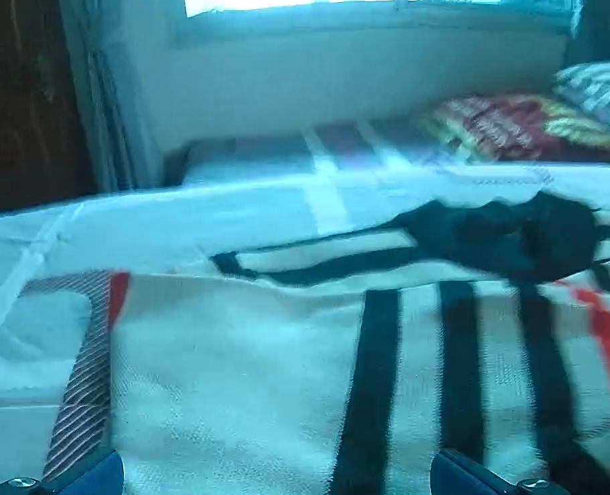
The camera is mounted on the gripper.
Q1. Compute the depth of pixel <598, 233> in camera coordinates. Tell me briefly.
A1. From the viewpoint of this photo, pixel <598, 233> is 30.7 centimeters away.

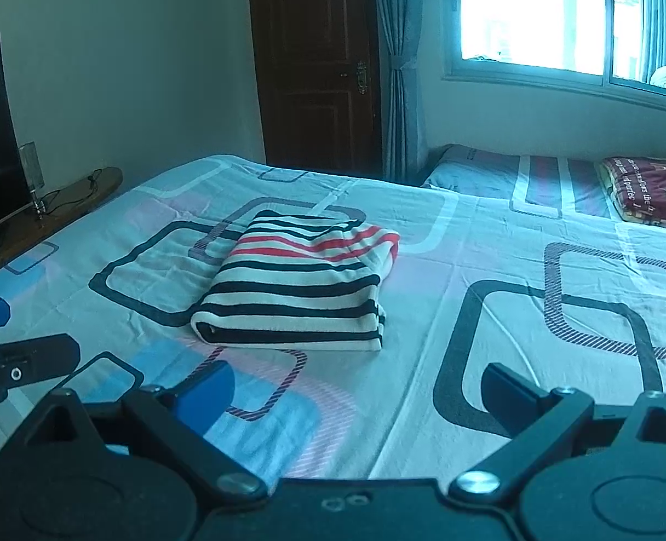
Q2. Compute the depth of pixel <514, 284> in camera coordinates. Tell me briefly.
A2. From the viewpoint of this photo, pixel <514, 284> is 49.6 centimeters away.

